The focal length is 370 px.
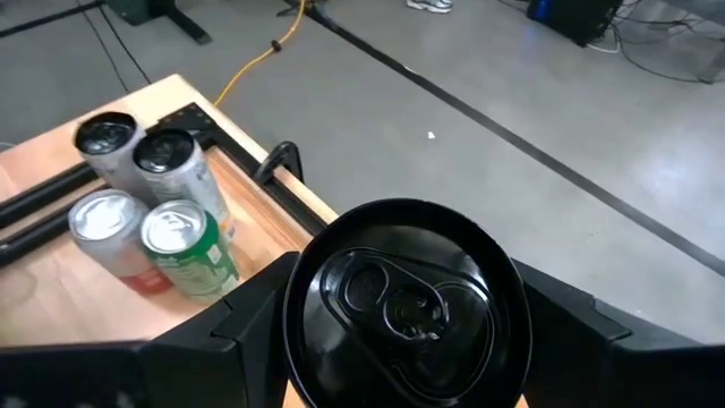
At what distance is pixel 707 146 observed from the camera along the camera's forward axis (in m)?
1.843

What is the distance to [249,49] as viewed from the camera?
207.6 centimetres

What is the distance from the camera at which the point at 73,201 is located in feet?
1.508

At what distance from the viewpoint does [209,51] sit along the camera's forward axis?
204.8 centimetres

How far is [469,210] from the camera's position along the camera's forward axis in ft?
5.083

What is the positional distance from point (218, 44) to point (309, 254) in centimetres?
235.7

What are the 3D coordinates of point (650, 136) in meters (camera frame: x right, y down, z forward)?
(1.445, -0.344, 1.864)

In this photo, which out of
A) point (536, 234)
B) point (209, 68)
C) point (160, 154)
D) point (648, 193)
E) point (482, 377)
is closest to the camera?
point (482, 377)

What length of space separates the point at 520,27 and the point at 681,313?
1.863 m

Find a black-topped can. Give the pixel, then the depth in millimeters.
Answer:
[403, 305], 82 millimeters

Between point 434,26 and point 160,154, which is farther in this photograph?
point 434,26

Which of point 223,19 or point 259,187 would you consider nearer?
point 259,187

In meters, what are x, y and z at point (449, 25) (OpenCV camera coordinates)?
(0.512, -1.141, 2.340)

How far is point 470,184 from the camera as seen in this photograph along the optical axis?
162.8 centimetres

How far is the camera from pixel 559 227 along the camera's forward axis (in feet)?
5.007

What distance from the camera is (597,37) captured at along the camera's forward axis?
7.464 feet

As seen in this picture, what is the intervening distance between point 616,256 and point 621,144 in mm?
677

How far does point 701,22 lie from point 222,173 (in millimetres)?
3124
